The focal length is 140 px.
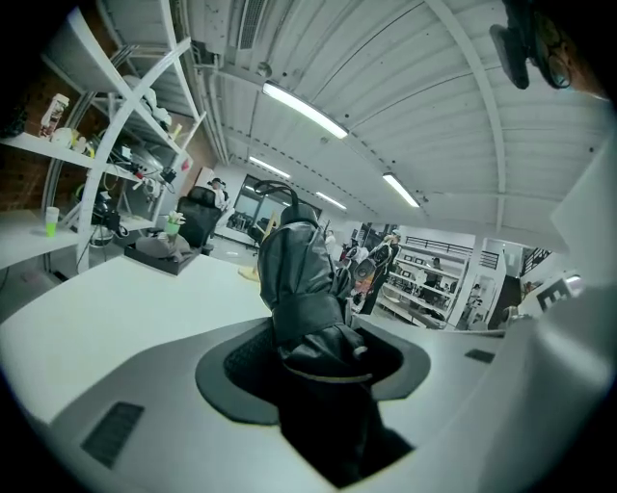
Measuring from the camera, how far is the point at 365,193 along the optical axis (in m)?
3.824

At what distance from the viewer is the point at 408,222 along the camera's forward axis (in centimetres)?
426.6

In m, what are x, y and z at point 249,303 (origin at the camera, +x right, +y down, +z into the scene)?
(-0.195, 0.190, 0.429)

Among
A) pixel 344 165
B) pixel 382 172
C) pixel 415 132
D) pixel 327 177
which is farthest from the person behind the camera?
pixel 327 177

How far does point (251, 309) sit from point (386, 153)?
2.847 meters

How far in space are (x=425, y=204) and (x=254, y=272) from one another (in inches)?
157.64

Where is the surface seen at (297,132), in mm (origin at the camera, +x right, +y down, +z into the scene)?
(-243, -2153, 2375)

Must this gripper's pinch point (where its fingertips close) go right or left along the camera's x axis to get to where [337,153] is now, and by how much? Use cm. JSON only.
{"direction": "right", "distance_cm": 55.4}

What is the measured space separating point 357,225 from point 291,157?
11.485ft

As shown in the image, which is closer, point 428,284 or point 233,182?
point 428,284

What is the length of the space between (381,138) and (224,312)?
8.811ft

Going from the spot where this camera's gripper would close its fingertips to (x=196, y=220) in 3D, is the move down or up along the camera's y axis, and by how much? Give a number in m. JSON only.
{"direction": "up", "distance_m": 0.313}

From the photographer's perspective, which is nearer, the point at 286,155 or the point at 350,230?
the point at 286,155

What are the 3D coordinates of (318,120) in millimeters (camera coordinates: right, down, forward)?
(107, -1569, 1511)

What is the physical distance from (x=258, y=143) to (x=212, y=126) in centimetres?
118.0

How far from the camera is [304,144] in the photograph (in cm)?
272.1

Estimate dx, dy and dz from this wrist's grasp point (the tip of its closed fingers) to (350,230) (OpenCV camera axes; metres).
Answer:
(1.551, -0.602, 5.396)

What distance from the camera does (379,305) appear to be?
11.606ft

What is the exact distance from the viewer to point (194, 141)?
211.2 cm

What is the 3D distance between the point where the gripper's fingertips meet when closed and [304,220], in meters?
0.078

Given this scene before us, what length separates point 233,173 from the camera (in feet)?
13.404

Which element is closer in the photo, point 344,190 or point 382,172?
point 382,172

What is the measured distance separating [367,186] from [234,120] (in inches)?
136.89

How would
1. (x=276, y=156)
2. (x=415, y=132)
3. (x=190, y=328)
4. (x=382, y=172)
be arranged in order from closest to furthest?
(x=190, y=328)
(x=415, y=132)
(x=382, y=172)
(x=276, y=156)

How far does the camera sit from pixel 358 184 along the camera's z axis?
11.657 feet

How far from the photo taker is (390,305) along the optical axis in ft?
10.921

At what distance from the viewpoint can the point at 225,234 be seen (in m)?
4.381
